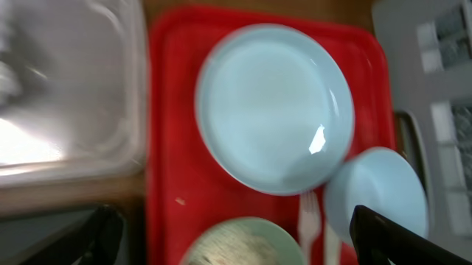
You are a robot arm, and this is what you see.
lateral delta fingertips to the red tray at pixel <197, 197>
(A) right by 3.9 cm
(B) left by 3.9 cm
(B)
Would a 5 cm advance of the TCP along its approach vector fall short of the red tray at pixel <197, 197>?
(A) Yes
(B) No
(A)
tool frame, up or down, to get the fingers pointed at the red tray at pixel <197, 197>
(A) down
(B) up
(A)
